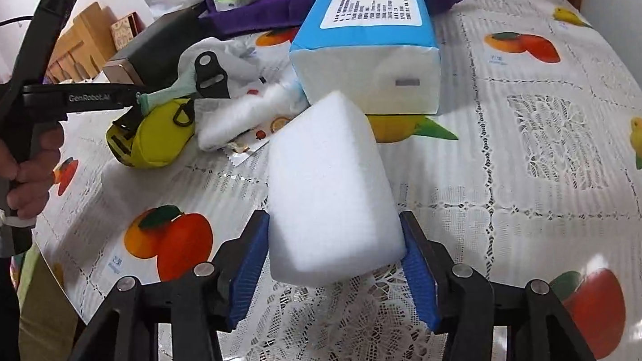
What's the grasp width for the white foam block, in millimeters?
Answer: 53mm
How far is it from the fruit-print tablecloth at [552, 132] over to the blue tissue pack at [368, 30], in millimeters?
Answer: 141mm
Can you see whether the white foam block or the fruit-print tablecloth is farther from the camera?
Answer: the fruit-print tablecloth
